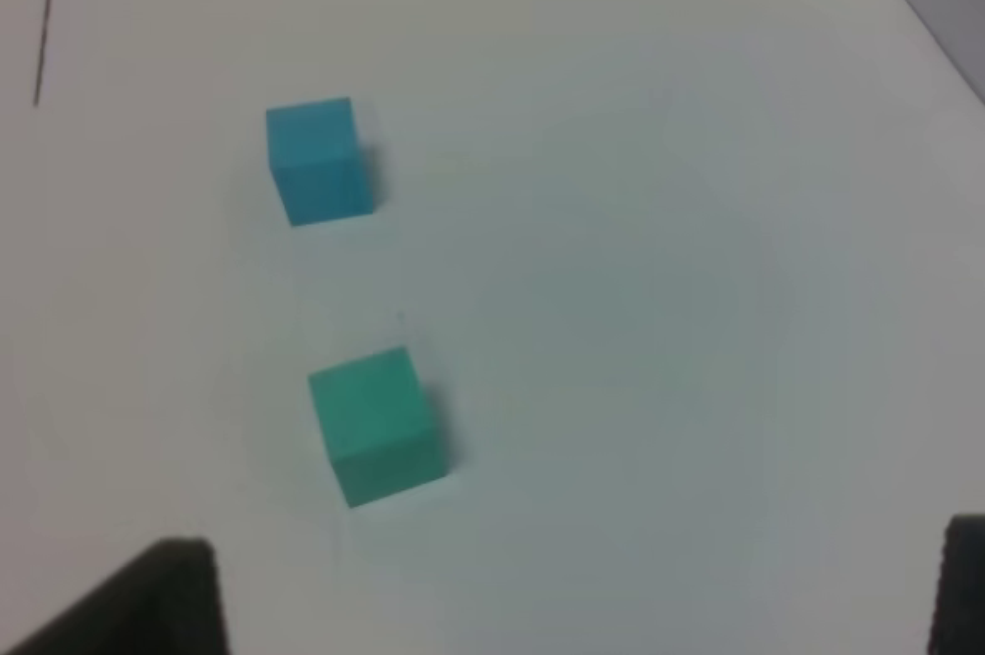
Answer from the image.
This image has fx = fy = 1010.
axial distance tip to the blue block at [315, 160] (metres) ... 0.329
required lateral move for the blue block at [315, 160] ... left
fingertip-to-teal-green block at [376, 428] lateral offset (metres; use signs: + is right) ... -0.051
